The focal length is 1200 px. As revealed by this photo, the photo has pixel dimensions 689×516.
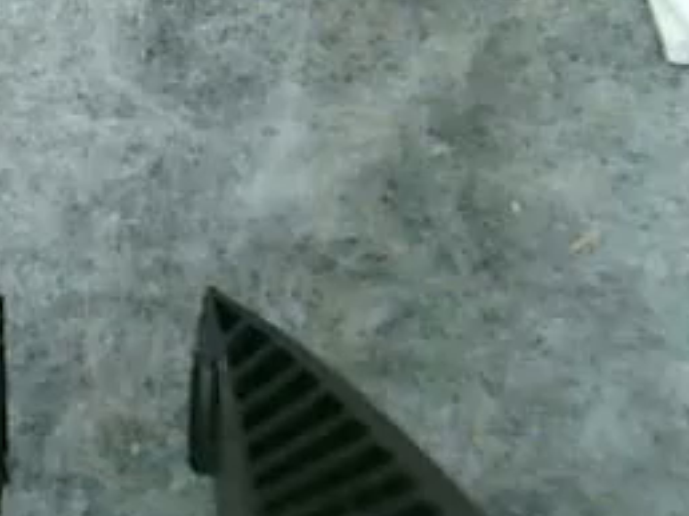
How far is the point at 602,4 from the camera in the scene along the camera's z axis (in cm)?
15.8

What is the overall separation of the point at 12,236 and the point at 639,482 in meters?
0.079

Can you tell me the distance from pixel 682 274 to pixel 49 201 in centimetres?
7.6

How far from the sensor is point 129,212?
14.5 centimetres

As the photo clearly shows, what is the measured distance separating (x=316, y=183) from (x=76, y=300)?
0.033 meters

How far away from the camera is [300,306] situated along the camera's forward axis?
0.146m

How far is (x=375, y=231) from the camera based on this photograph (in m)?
0.149

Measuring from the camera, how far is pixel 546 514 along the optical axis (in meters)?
0.146

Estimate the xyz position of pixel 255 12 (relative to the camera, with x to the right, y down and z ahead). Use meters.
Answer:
(-0.011, -0.031, 0.152)

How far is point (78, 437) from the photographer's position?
0.459 feet

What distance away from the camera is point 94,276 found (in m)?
0.143

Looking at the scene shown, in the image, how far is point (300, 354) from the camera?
12.4 centimetres

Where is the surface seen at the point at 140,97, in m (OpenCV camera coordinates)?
(-0.025, -0.020, 0.148)

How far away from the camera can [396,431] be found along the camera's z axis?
0.115 meters

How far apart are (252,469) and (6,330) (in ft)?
0.149

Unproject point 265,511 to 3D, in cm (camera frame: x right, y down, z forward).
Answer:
(-0.7, 2.2, 10.5)

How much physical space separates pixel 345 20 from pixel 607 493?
6.4cm
